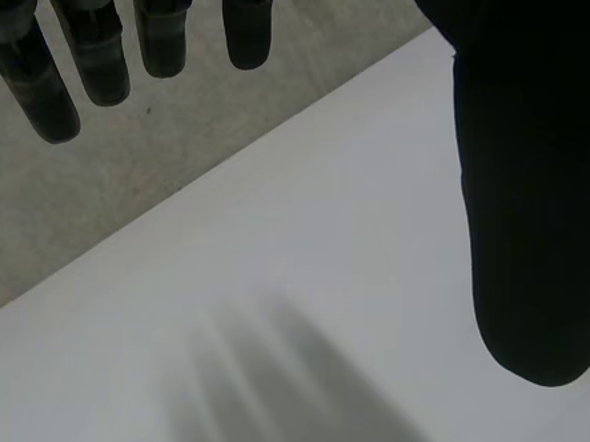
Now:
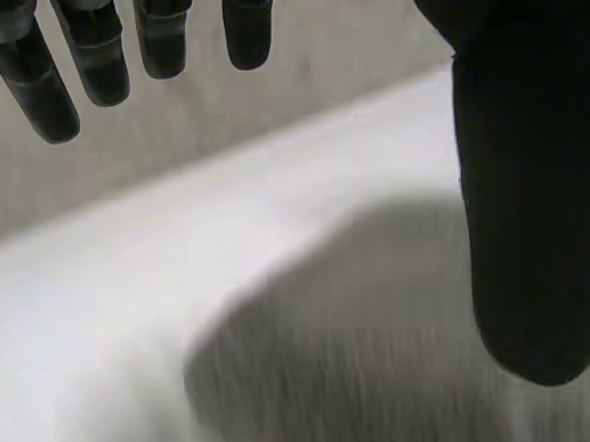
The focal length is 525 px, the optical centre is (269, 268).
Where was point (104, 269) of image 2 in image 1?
[295, 194]
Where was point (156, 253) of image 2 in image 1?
[346, 169]
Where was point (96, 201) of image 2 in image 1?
[247, 144]
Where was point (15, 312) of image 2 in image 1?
[221, 248]
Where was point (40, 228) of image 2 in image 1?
[202, 179]
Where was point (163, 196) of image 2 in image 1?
[319, 122]
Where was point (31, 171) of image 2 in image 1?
[184, 124]
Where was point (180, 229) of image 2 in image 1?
[360, 143]
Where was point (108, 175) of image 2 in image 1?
[255, 115]
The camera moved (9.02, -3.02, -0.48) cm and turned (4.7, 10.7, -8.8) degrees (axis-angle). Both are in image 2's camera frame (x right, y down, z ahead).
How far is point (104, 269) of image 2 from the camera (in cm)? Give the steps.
In image 1: (295, 194)
Lens distortion: small
Corrected for the turn = (295, 194) rotated by (-4.7, -10.7, 8.8) degrees = (205, 234)
Shift in x = 205 - 104 = 101 px
Pixels from centre = 205 - 269 = -64 px
Depth = (focal length * move right - pixels from centre * move ahead) / shift = (525 * 9.02 - (-64) * (-0.48)) / 101 = (4735.5 - 30.72) / 101 = 4704.78 / 101 = 46.6 cm
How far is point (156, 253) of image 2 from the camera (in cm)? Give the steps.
In image 1: (346, 169)
Lens distortion: small
Corrected for the turn = (346, 169) rotated by (-4.7, -10.7, 8.8) degrees = (258, 219)
Shift in x = 258 - 156 = 102 px
Pixels from centre = 258 - 269 = -11 px
Depth = (focal length * move right - pixels from centre * move ahead) / shift = (525 * 9.02 - (-11) * (-0.48)) / 102 = (4735.5 - 5.28) / 102 = 4730.22 / 102 = 46.4 cm
